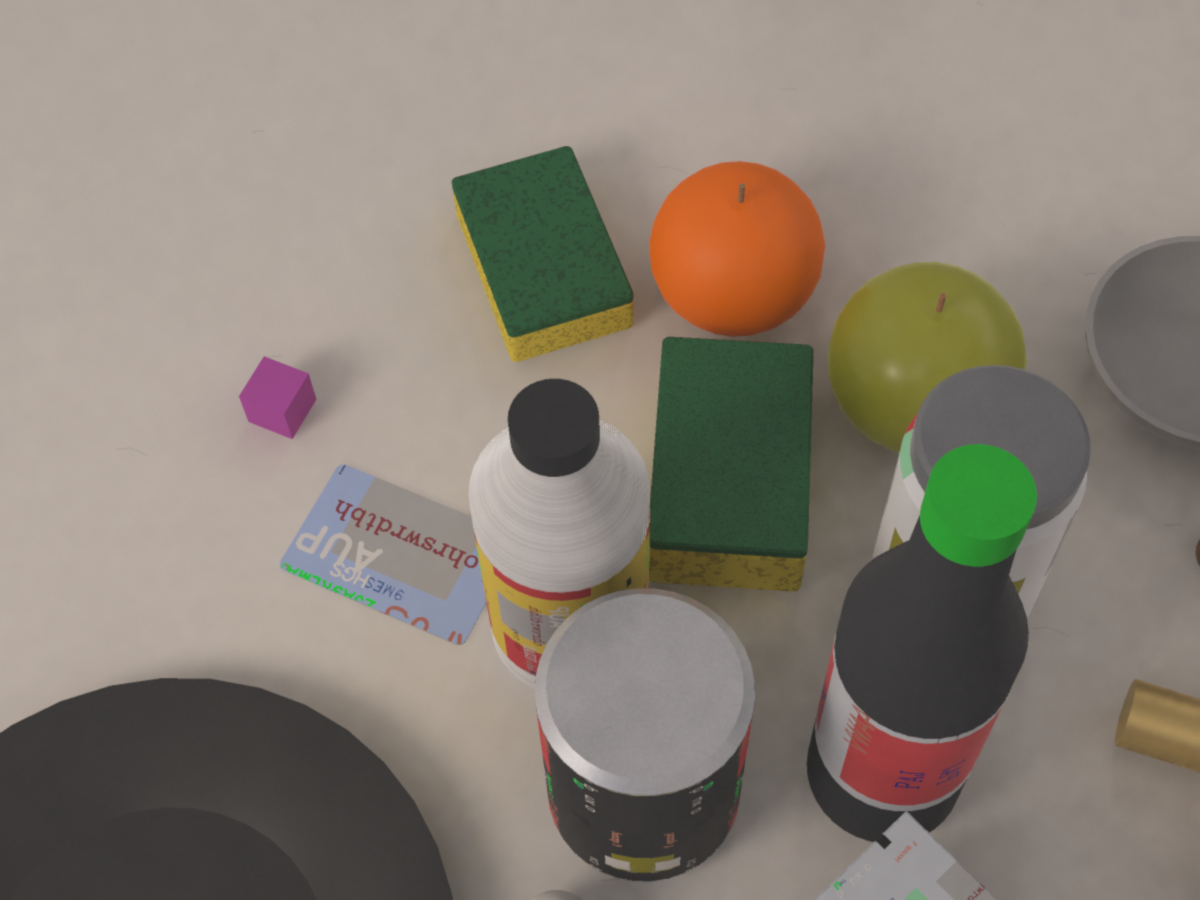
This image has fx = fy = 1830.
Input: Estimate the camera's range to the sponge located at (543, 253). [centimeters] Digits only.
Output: 80
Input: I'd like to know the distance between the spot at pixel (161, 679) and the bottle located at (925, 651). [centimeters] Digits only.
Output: 31
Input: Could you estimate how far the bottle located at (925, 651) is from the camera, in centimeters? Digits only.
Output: 56
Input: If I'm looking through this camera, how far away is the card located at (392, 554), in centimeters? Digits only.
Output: 76
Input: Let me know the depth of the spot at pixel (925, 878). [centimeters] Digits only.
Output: 61
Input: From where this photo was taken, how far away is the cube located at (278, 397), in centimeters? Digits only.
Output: 77
